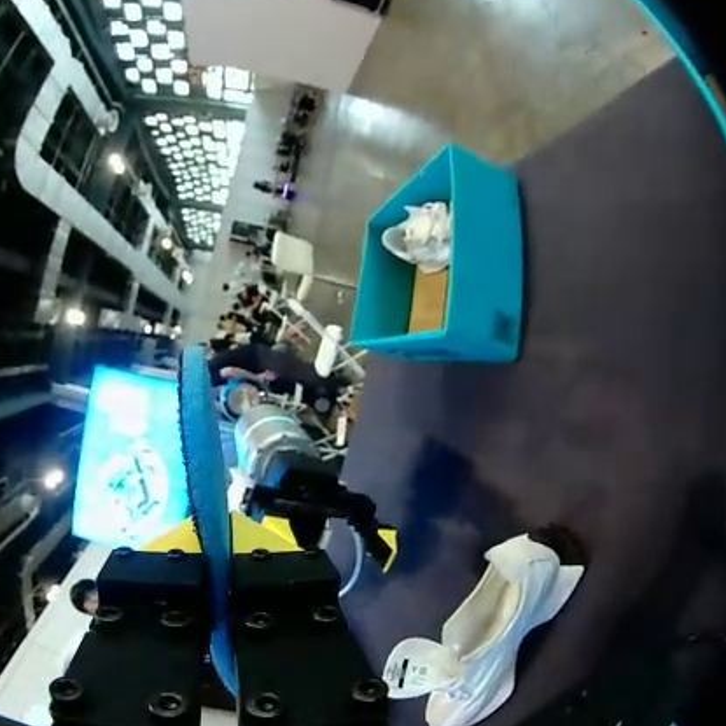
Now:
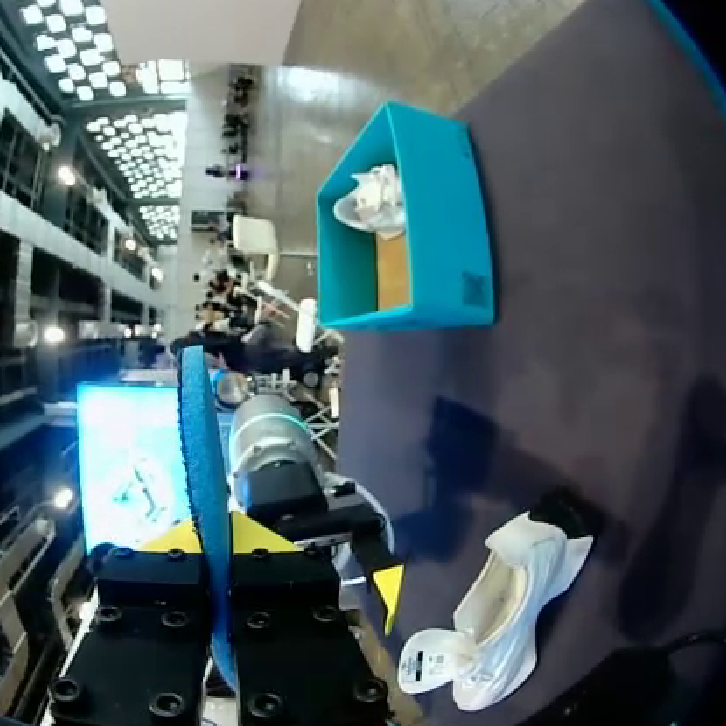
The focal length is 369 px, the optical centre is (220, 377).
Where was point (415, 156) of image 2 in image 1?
[468, 197]
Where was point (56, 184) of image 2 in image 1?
[105, 170]
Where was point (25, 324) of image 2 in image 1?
[49, 301]
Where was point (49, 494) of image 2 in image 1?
[40, 472]
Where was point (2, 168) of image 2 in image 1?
[55, 144]
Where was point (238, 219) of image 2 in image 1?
[280, 235]
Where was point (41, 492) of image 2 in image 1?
[32, 468]
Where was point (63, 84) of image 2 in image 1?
[129, 73]
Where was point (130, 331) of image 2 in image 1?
[150, 328]
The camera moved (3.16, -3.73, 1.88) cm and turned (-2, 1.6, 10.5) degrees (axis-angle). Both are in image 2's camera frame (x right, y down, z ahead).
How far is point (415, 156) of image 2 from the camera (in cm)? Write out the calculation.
In image 1: (468, 197)
Lens distortion: too large to triangulate
Depth by eye: about 35.7 cm
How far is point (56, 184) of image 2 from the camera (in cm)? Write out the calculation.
In image 1: (105, 170)
Lens distortion: too large to triangulate
Depth by eye: about 595.3 cm
